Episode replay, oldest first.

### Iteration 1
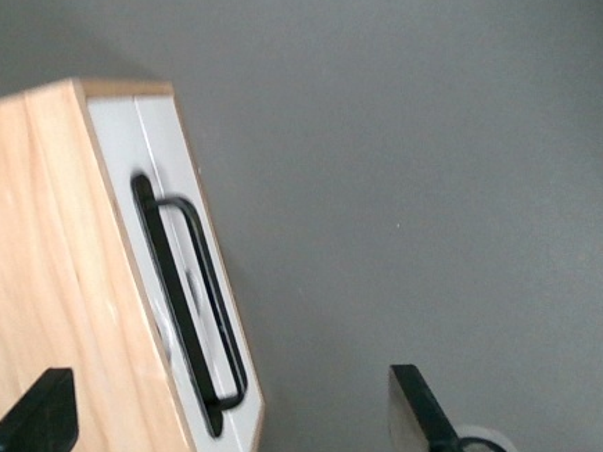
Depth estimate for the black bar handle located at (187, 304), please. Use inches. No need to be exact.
The black bar handle located at (187, 304) is at a depth of 15 inches.

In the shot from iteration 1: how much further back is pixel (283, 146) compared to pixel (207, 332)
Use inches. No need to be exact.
Compared with pixel (207, 332), pixel (283, 146) is farther from the lens by 4 inches.

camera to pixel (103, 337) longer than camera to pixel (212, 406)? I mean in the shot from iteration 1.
nope


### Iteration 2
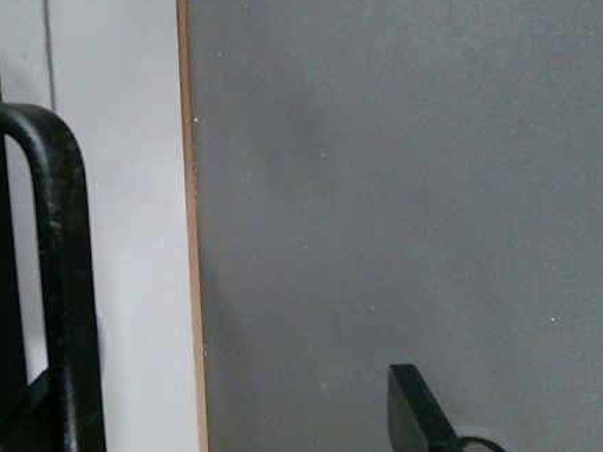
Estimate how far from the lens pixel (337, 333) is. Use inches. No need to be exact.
The camera sees pixel (337, 333) at a depth of 11 inches.


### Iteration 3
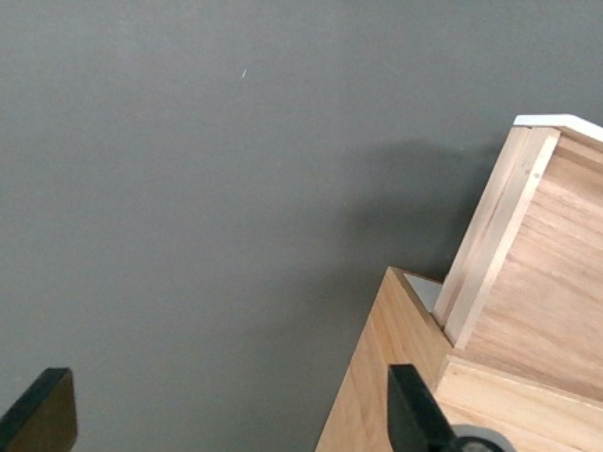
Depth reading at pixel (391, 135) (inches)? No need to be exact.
From the lens, pixel (391, 135) is about 22 inches away.

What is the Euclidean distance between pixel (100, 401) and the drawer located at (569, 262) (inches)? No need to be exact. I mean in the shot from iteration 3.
A string stretched from pixel (100, 401) to the drawer located at (569, 262) would measure 20 inches.

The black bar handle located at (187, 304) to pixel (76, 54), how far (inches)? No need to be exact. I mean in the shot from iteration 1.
The distance separating the black bar handle located at (187, 304) and pixel (76, 54) is roughly 11 inches.

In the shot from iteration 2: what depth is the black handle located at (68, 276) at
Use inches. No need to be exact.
The z-distance from the camera to the black handle located at (68, 276) is 5 inches.

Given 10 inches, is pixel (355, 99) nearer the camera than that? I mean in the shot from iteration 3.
nope

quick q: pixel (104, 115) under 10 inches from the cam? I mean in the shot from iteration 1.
nope

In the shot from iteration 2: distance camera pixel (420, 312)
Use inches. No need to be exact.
The distance from the camera to pixel (420, 312) comes out to 11 inches.

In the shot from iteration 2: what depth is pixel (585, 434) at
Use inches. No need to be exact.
Pixel (585, 434) has a depth from the camera of 11 inches.

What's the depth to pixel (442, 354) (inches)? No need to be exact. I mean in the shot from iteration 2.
The depth of pixel (442, 354) is 11 inches.

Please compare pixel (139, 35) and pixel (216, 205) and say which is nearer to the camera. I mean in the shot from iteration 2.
Of pixel (216, 205) and pixel (139, 35), the one nearer the lens is pixel (139, 35).

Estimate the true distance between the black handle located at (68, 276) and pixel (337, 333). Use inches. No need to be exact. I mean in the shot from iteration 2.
Measured point to point, the black handle located at (68, 276) and pixel (337, 333) are 7 inches apart.

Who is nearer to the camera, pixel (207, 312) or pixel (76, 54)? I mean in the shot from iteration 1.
For pixel (207, 312) versus pixel (76, 54), closer to the camera is pixel (207, 312).

